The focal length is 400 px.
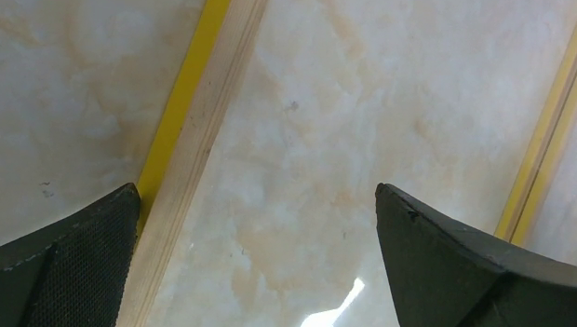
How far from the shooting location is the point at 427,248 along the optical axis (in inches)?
4.23

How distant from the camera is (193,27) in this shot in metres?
0.15

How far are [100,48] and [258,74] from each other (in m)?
0.07

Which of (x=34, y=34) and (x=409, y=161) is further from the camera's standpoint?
(x=409, y=161)

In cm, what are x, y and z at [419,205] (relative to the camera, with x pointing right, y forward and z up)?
(3.9, 12.5, -1.2)

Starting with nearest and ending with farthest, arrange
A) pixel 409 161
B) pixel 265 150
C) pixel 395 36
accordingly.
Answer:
1. pixel 265 150
2. pixel 395 36
3. pixel 409 161

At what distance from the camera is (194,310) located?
19.1 cm

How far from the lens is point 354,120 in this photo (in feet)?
0.73

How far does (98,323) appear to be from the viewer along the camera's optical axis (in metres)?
0.11

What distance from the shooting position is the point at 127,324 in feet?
0.56

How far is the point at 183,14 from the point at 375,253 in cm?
18.9

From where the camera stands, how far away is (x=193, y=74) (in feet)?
0.52

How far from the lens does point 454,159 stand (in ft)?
0.96

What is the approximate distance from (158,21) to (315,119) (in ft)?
0.30

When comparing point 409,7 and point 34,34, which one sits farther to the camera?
point 409,7

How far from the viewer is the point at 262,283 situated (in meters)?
0.21

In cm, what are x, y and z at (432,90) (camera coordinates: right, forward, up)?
(9.0, 25.8, 4.6)

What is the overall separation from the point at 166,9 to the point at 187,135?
0.05 metres

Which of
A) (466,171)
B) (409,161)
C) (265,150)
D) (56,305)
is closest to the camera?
(56,305)

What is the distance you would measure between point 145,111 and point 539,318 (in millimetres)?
135

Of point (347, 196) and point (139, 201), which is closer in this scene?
point (139, 201)

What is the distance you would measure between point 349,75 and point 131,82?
11.4cm

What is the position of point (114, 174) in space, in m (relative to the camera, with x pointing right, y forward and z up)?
(-0.068, 0.151, -0.004)
